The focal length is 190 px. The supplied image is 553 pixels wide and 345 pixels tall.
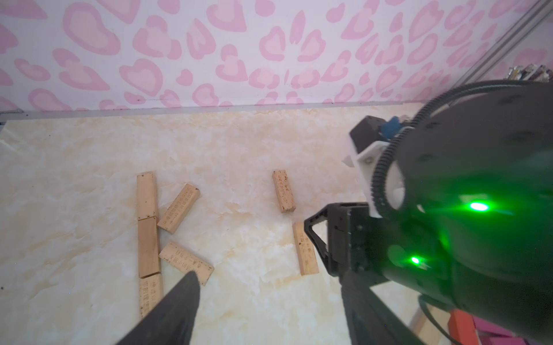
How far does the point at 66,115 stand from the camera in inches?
15.65

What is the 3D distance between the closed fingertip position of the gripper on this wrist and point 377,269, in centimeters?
10.5

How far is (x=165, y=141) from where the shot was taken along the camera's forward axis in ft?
1.260

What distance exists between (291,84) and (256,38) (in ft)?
0.438

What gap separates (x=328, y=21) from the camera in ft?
1.269

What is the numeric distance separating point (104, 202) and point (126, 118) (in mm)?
175

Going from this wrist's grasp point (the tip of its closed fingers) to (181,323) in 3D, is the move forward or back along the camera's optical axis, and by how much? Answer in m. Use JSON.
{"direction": "back", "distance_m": 0.017}

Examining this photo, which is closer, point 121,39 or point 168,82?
point 121,39

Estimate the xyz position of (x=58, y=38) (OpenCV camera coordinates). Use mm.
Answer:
(-345, -202, 313)

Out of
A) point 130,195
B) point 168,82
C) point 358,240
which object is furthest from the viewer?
point 168,82

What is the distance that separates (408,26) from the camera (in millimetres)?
432

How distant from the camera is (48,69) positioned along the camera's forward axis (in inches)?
13.47

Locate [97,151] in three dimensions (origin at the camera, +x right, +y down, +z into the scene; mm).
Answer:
(-314, -34, 350)

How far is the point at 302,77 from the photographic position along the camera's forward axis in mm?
473

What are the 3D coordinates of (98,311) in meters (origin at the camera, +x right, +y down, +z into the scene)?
(-0.215, 0.164, 0.239)

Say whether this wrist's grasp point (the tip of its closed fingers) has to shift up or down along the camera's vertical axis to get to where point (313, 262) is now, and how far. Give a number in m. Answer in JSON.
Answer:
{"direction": "down", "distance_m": 0.081}

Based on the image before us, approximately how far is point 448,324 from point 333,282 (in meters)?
0.183

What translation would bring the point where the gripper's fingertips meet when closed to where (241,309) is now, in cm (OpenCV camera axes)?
(-4.0, 12.7, 16.9)

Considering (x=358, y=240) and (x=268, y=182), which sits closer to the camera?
(x=358, y=240)

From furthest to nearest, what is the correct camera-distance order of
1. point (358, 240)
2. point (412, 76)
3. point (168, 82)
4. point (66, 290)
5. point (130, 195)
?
point (412, 76) > point (168, 82) > point (130, 195) > point (66, 290) > point (358, 240)

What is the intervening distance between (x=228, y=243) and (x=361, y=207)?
0.214m

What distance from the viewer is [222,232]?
0.312m

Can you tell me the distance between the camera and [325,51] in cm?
43.6

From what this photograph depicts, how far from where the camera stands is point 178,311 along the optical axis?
7.5 cm

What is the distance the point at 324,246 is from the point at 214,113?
1.172 feet

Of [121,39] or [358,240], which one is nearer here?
[358,240]

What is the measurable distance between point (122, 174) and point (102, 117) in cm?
14.7
